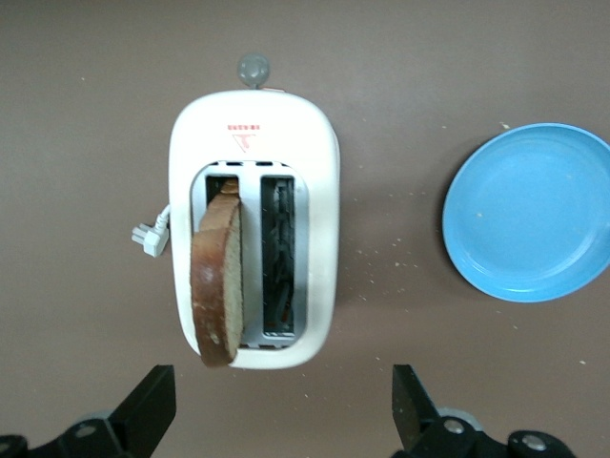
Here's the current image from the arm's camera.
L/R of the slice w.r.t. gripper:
left
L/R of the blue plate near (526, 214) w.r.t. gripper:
right
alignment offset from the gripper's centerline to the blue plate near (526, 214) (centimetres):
25.8 to the right, 6.2 up
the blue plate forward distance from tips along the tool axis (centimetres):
26.0
